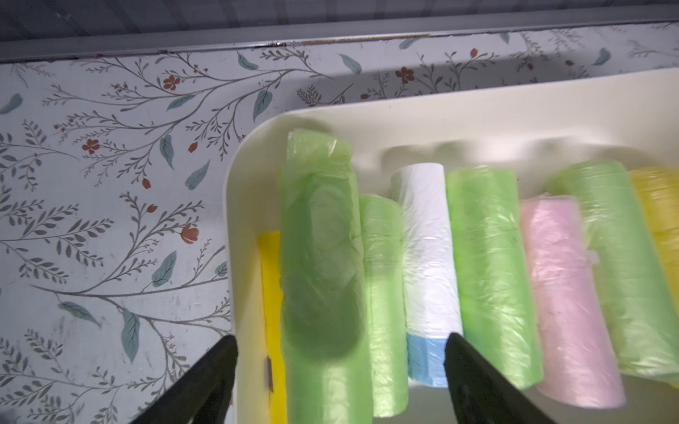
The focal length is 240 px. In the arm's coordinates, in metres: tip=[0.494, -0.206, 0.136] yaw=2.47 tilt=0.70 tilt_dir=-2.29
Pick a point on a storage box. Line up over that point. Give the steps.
Storage box: at (403, 121)
Going straight down, the gripper lands at: (337, 331)
Gap right in the picture ≈ 0.050 m
Gap up in the picture ≈ 0.129 m
Picture right, in the arm's axes = (cos(yaw), sin(yaw)) = (cos(2.47), sin(2.47)) = (-0.783, 0.622)
Picture up, in the arm's axes = (-sin(yaw), cos(yaw)) = (-0.622, -0.783)
Move = gap right · picture right + gap up · picture up = 0.050 · (-0.783, 0.622) + 0.129 · (-0.622, -0.783) = (-0.119, -0.070) m
Target = tip + move = (0.494, -0.206) + (-0.119, -0.070) = (0.375, -0.276) m
Length of the move = √((-0.119)² + (-0.070)²) = 0.138 m
Already lined up (within 0.02 m)? 0.138 ≥ 0.02, so no
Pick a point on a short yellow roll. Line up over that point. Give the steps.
Short yellow roll: at (271, 293)
Going straight down, the gripper lands at: (337, 331)
Gap right in the picture ≈ -0.045 m
Gap up in the picture ≈ 0.014 m
Picture right, in the arm's axes = (cos(yaw), sin(yaw)) = (cos(2.47), sin(2.47)) = (-0.783, 0.622)
Picture up, in the arm's axes = (-sin(yaw), cos(yaw)) = (-0.622, -0.783)
Move = gap right · picture right + gap up · picture up = -0.045 · (-0.783, 0.622) + 0.014 · (-0.622, -0.783) = (0.027, -0.039) m
Target = tip + move = (0.494, -0.206) + (0.027, -0.039) = (0.521, -0.245) m
Length of the move = √(0.027² + (-0.039)²) = 0.047 m
Already lined up (within 0.02 m)? 0.047 ≥ 0.02, so no
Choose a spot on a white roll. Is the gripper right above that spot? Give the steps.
White roll: at (425, 237)
Going straight down, the gripper lands at: (337, 331)
Gap right in the picture ≈ 0.063 m
Gap up in the picture ≈ 0.049 m
Picture right, in the arm's axes = (cos(yaw), sin(yaw)) = (cos(2.47), sin(2.47)) = (-0.783, 0.622)
Picture up, in the arm's axes = (-sin(yaw), cos(yaw)) = (-0.622, -0.783)
Move = gap right · picture right + gap up · picture up = 0.063 · (-0.783, 0.622) + 0.049 · (-0.622, -0.783) = (-0.080, 0.001) m
Target = tip + move = (0.494, -0.206) + (-0.080, 0.001) = (0.414, -0.205) m
Length of the move = √((-0.080)² + 0.001²) = 0.080 m
Lined up (within 0.02 m)? 0.080 ≥ 0.02, so no
